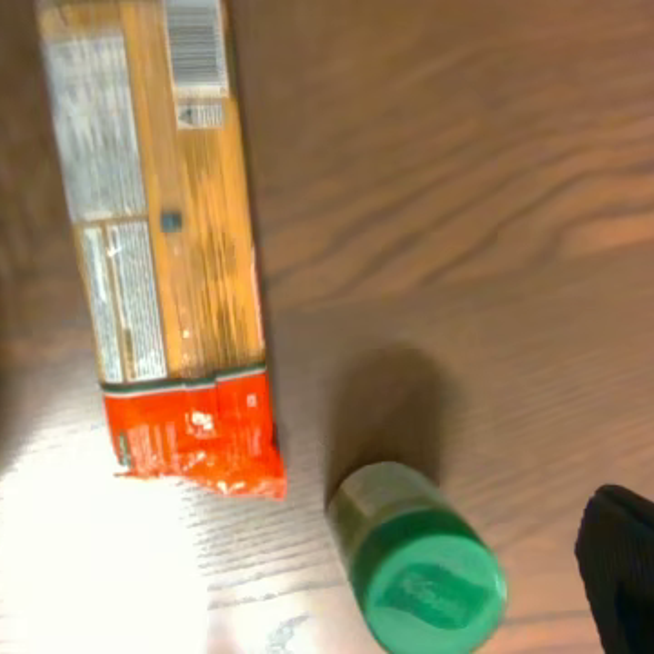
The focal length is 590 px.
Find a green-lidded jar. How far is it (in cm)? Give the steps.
Position in the image: (429, 582)
Endpoints: (354, 590), (473, 531)
Size in the image = sqrt((473 - 354)^2 + (590 - 531)^2) = 133 px
True size: about 5.9 cm
Distance = focal length * true size / size in the image = 590 * 5.9 / 133 = 26.2 cm
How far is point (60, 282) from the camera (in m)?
0.307
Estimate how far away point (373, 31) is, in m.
0.301
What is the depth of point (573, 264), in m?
0.333
